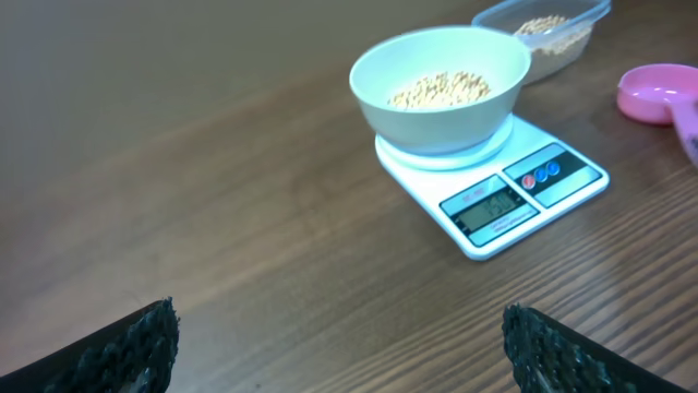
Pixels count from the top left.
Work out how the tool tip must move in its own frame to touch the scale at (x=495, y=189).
13.2 cm to the right, 6.2 cm down, 22.0 cm forward
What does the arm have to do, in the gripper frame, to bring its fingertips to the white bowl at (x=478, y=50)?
13.7 cm to the right, 4.7 cm up, 33.6 cm forward
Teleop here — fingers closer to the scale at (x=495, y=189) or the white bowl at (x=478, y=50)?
the scale
